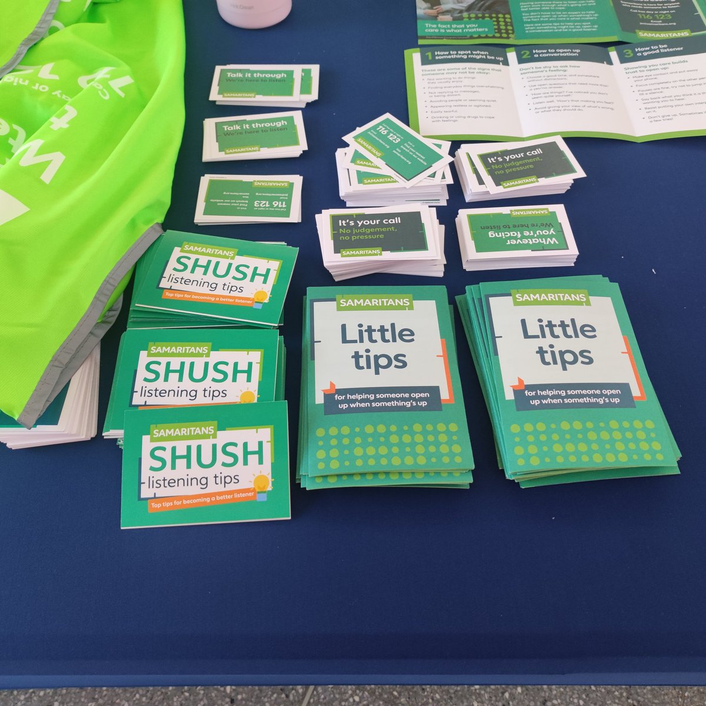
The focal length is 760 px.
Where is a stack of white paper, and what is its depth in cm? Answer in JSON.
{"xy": [516, 169], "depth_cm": 62.5}
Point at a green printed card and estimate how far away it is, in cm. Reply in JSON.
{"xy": [565, 381], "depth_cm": 50.7}
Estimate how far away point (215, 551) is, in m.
0.472
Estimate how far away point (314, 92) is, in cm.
69.8
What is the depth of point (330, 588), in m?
0.464
